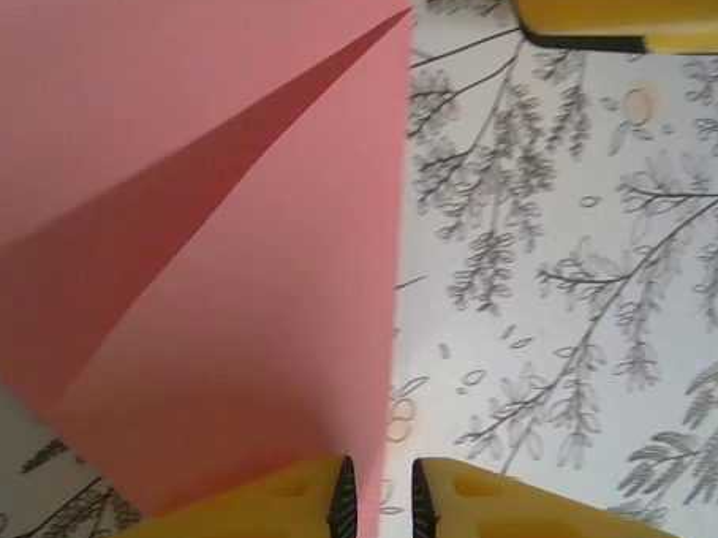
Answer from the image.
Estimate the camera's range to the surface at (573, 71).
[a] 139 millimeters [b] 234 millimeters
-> [a] 139 millimeters
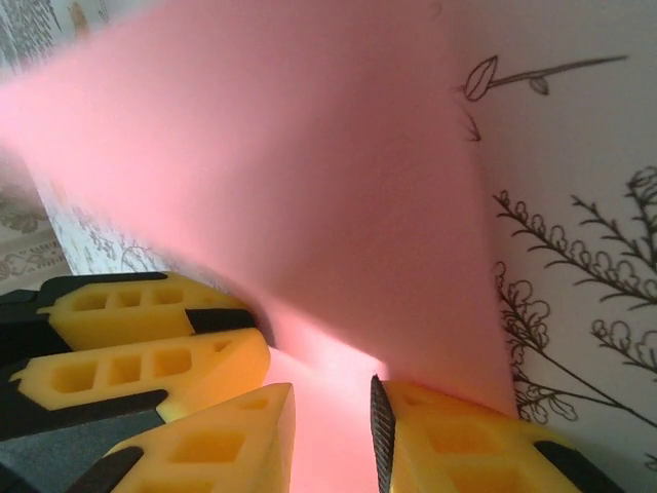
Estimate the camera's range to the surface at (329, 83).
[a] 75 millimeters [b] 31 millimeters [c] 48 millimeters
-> [a] 75 millimeters
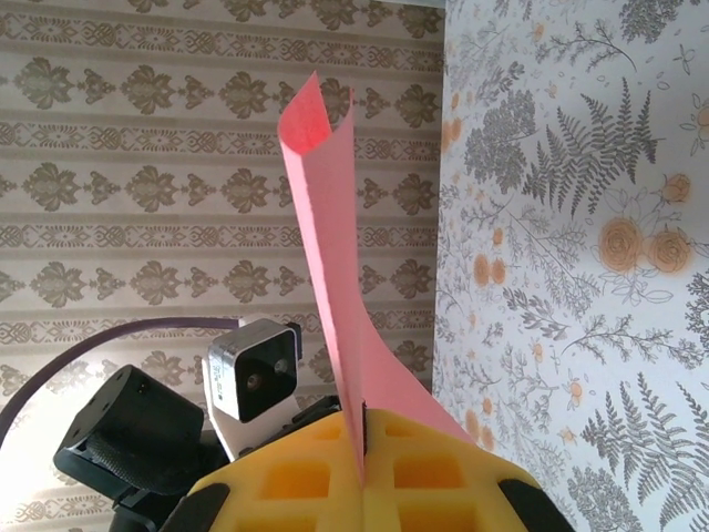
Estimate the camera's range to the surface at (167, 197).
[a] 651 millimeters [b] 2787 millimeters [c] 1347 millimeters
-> [a] 651 millimeters
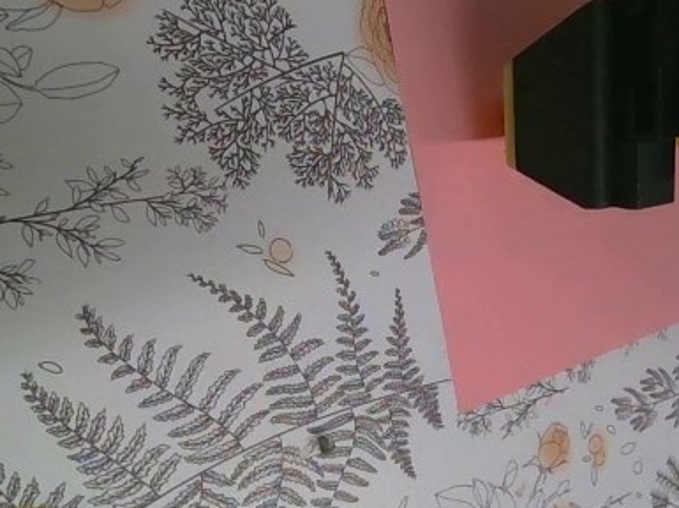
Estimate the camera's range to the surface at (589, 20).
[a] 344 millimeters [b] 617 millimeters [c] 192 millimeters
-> [c] 192 millimeters
